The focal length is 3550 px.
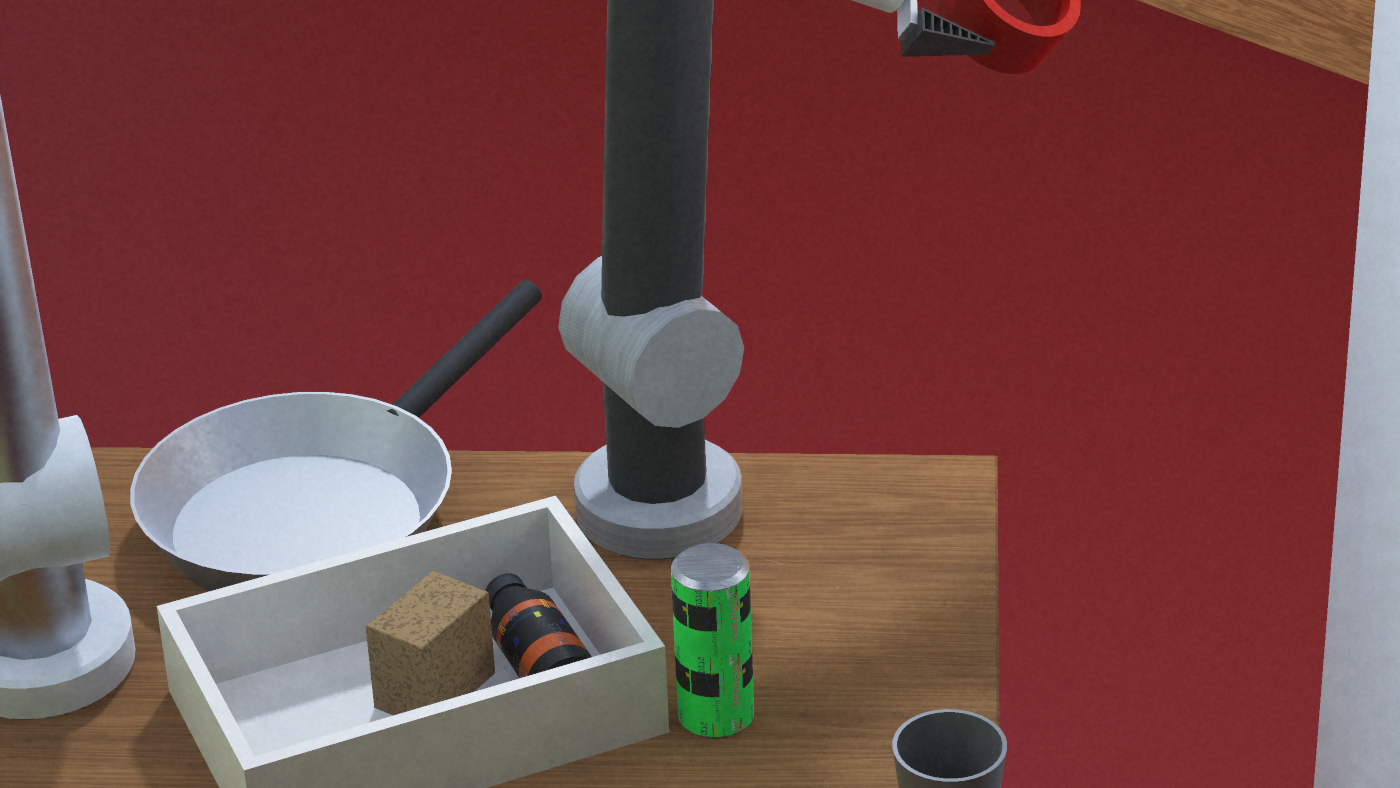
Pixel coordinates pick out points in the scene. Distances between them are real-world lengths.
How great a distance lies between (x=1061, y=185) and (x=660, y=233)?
236.8 cm

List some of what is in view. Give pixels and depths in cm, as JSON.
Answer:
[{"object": "box", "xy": [430, 645], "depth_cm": 242.9}, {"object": "pan", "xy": [305, 471], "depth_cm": 273.2}]

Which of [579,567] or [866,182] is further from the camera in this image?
[866,182]

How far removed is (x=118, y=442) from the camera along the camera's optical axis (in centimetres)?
436.1

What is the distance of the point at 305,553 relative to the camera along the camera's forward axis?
103.99 inches

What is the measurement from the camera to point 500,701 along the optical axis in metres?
2.379

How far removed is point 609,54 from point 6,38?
2994 mm

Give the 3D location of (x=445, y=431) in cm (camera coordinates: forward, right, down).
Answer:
(435.7, -31.3, 4.6)

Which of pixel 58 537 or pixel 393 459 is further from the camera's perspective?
pixel 393 459

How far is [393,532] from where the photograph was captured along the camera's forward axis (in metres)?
2.660

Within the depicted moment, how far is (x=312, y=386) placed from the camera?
4.453m

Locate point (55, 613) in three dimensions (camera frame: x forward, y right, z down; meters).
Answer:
(2.480, -0.451, 0.153)

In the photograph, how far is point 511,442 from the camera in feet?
14.213

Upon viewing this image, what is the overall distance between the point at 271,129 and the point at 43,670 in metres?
2.601

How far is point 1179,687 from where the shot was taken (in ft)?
12.747

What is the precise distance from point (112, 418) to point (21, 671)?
194.9 centimetres

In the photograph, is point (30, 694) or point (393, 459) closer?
point (30, 694)

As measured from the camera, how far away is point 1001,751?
2279 millimetres
